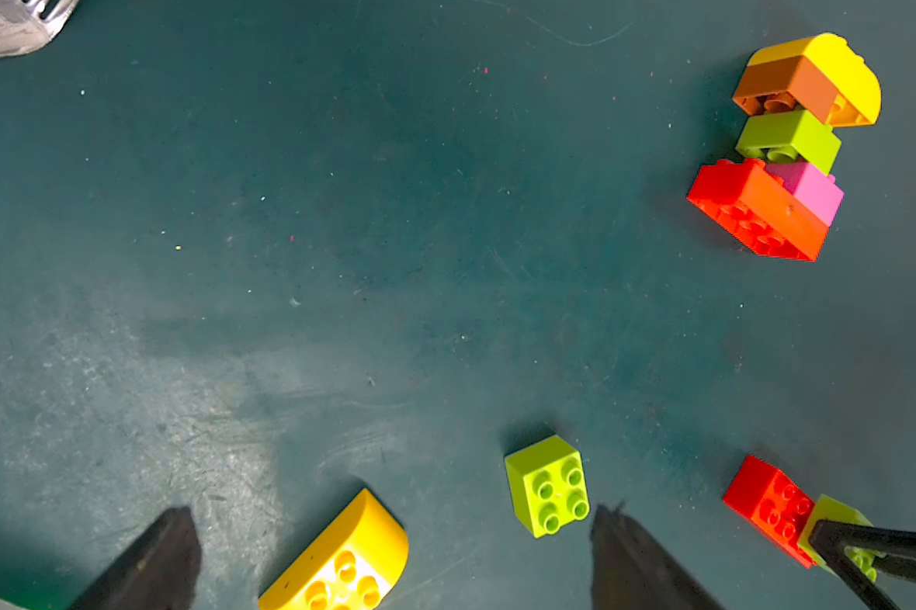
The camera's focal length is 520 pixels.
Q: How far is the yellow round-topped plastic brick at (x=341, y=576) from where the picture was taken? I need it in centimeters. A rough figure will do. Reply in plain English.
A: The estimated depth of the yellow round-topped plastic brick at (x=341, y=576) from the camera is 22 cm.
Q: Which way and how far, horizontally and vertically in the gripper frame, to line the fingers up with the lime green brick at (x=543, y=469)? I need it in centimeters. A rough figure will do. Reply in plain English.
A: In gripper coordinates, pointing the fingers straight at the lime green brick at (x=543, y=469) calls for a shift of 7 cm to the right and 11 cm down.
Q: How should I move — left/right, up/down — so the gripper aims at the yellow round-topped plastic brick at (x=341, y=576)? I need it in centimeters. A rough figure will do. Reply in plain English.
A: To face the yellow round-topped plastic brick at (x=341, y=576) head-on, the hand should translate 2 cm to the left and 12 cm down.
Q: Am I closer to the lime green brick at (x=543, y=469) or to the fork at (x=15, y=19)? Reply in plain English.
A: Comparing distances from the fingertips to the lime green brick at (x=543, y=469) and to the fork at (x=15, y=19), the shorter one belongs to the lime green brick.
